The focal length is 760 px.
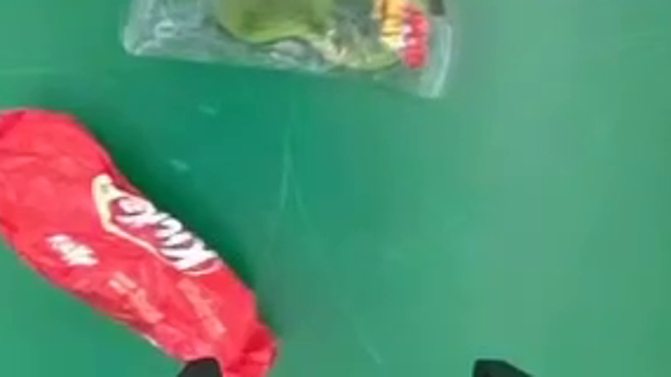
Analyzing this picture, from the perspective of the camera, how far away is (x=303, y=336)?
195 millimetres

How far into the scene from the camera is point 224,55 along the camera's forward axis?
17.3 centimetres

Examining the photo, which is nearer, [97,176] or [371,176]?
[97,176]

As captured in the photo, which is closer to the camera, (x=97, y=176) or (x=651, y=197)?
(x=97, y=176)

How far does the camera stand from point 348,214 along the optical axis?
189 mm

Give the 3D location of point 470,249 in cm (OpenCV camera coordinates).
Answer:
(3.4, 1.6, 19.4)

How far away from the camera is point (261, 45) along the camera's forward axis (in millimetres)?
171

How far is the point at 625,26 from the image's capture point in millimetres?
186

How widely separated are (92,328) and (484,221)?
103mm

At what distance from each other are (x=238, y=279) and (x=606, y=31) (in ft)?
0.34

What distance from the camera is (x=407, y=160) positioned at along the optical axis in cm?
18.8

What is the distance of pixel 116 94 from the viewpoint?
0.585 feet

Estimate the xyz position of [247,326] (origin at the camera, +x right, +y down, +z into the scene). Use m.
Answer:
(-0.021, 0.033, 0.175)

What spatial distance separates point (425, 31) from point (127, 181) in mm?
77

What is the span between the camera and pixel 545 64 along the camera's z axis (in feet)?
0.61

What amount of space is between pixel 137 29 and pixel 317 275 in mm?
73

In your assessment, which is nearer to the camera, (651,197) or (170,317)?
(170,317)

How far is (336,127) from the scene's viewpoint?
0.606ft

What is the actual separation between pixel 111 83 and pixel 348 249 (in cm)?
7.0

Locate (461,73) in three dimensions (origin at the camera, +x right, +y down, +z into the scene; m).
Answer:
(0.029, -0.026, 0.185)

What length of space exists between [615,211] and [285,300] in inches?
3.37
